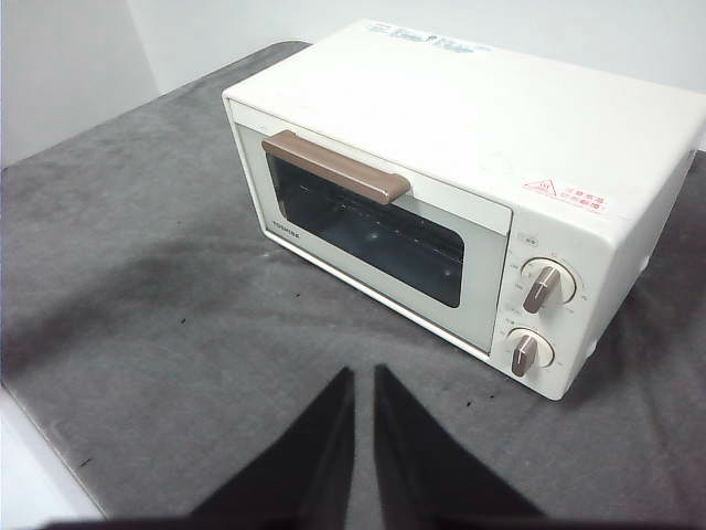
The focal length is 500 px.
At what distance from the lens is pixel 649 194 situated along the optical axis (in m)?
0.309

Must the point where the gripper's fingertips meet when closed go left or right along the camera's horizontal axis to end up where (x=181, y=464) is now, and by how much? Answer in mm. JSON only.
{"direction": "left", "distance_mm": 151}

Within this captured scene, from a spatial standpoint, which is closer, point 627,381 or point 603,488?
point 603,488

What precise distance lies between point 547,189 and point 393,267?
18.3cm

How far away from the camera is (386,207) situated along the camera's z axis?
0.425 meters

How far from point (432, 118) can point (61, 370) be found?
426 mm

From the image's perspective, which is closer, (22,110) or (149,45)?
(22,110)

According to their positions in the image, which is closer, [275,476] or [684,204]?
[275,476]

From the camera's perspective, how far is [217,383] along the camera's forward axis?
1.534 ft

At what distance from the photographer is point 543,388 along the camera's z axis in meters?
0.401

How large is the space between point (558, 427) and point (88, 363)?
442 mm

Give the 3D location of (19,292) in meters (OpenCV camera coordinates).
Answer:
(-0.394, 0.033, 0.574)

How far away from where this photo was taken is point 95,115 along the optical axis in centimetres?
154.2

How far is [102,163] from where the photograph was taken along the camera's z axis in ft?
2.497

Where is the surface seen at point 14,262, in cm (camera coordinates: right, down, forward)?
(-42.6, -0.2, 61.4)

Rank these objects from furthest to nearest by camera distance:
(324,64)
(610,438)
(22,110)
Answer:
(22,110)
(324,64)
(610,438)

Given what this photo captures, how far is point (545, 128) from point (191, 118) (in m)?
0.659

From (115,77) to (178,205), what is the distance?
3.661 feet

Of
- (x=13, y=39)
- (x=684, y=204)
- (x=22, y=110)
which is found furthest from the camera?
(x=22, y=110)

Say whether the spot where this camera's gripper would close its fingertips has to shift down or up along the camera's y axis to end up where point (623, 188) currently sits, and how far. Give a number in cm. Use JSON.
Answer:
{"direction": "up", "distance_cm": 7.7}

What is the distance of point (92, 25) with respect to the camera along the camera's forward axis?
141.9cm

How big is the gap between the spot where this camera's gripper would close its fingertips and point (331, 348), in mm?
369

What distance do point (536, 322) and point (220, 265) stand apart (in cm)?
37.0

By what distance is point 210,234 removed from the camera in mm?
624

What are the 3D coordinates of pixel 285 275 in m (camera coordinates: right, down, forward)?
(-0.087, 0.014, 0.563)

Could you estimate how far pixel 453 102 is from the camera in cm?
40.8

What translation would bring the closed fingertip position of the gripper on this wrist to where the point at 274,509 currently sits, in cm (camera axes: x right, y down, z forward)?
(-1.3, 0.4, -5.5)
